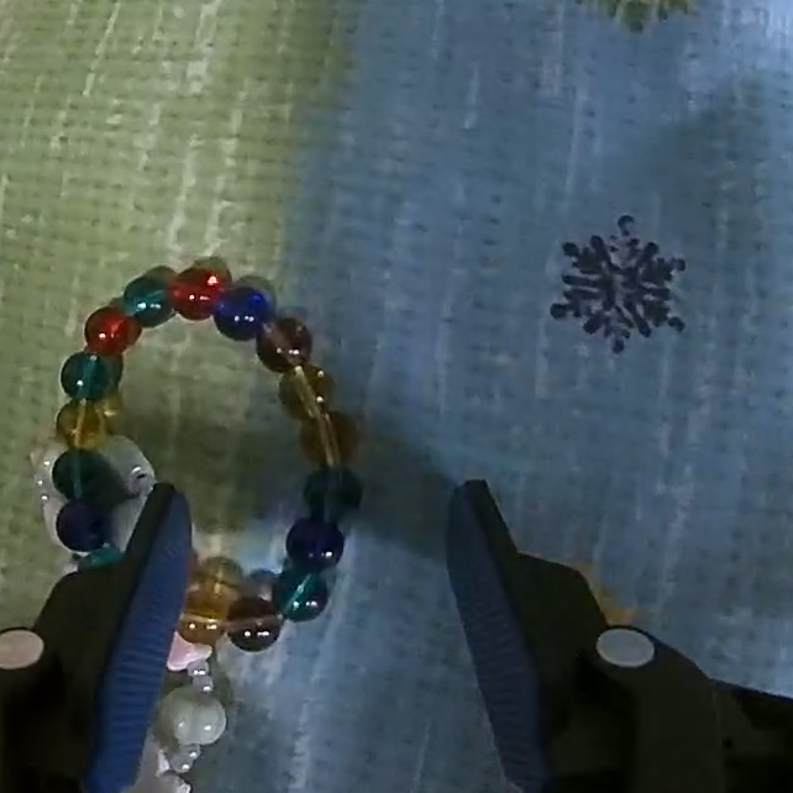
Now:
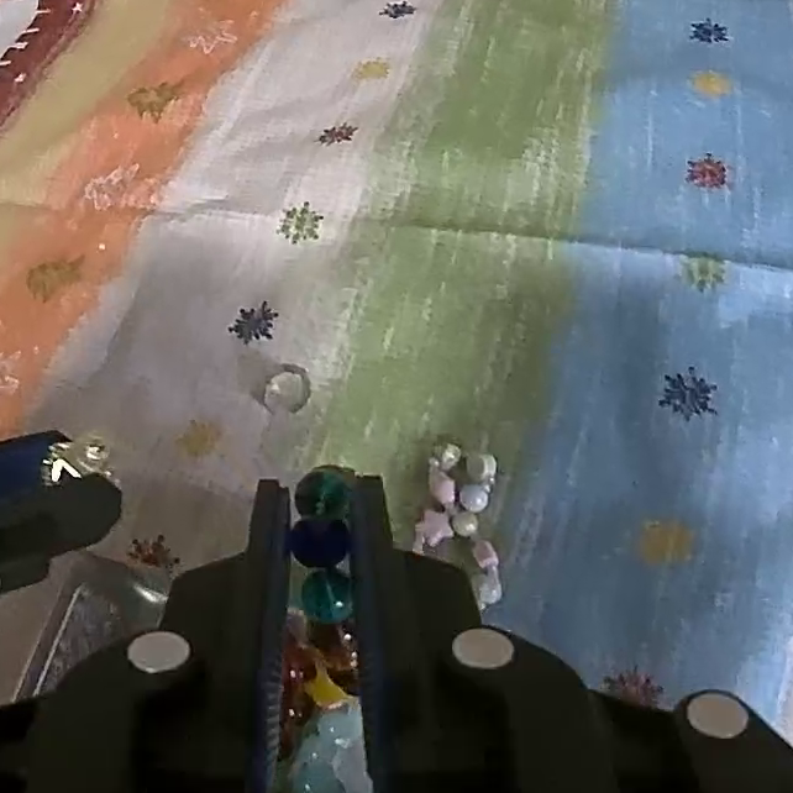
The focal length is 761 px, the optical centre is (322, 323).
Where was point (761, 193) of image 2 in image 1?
out of view
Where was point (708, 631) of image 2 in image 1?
out of view
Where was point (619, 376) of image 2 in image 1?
[452, 238]
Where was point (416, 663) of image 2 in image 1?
on the gripper
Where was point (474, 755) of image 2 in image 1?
on the gripper
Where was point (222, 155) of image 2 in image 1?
out of view
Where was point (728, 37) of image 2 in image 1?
out of view
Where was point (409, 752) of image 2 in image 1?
on the gripper
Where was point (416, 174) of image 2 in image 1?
out of view
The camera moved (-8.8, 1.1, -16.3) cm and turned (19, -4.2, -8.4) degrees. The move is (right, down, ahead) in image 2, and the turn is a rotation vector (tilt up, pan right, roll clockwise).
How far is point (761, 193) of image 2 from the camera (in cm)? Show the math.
In image 1: out of view, so can't triangulate
Estimated depth ≈ 30.8 cm
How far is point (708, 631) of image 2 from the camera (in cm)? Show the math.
In image 1: out of view, so can't triangulate
Estimated depth ≈ 22.0 cm
